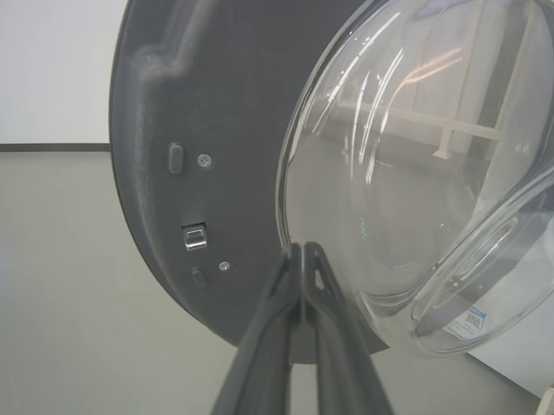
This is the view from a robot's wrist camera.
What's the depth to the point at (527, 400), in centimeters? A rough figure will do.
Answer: Approximately 47 cm
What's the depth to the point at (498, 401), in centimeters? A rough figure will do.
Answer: Approximately 48 cm
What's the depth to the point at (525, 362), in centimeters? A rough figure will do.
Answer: Approximately 47 cm
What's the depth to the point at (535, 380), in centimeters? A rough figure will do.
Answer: Approximately 47 cm
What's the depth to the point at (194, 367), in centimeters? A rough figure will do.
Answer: Approximately 58 cm
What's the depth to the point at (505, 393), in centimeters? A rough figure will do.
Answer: Approximately 49 cm
